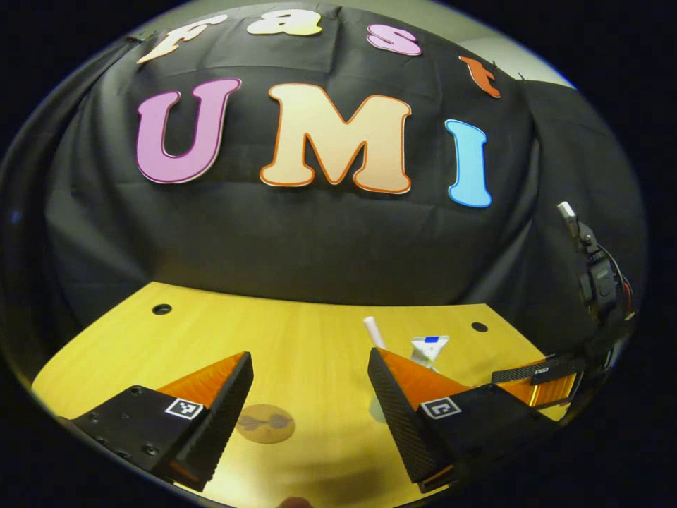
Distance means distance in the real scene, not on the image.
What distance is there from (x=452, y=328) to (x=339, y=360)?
345 millimetres

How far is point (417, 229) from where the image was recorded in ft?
1.835

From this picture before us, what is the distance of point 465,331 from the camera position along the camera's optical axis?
20.68 inches

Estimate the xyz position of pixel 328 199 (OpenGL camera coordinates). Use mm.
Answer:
(-21, 139, -493)

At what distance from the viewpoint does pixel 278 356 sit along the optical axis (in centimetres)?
37.7

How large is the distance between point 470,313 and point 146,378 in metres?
0.856

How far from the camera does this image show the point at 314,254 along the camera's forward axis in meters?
0.543

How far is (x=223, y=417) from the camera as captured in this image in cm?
6.8

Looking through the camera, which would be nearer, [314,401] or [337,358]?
[314,401]

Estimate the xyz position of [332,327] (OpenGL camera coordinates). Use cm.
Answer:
(-1.1, -19.7, -50.6)

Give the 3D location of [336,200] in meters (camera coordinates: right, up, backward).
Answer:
(-0.004, 0.137, -0.498)

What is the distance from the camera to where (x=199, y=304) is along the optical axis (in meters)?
0.479

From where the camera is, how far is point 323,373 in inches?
13.94

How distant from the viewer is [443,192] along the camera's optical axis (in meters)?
0.532

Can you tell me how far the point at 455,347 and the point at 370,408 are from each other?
294 mm

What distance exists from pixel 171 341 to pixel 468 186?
0.841m

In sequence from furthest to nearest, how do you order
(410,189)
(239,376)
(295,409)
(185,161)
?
(410,189) > (185,161) > (295,409) > (239,376)

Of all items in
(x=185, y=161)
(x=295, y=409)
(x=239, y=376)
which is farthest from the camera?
(x=185, y=161)

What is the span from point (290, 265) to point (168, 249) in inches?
13.28

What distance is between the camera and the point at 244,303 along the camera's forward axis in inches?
20.97

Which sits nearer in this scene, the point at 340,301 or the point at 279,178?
the point at 279,178

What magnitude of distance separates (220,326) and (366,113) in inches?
25.28
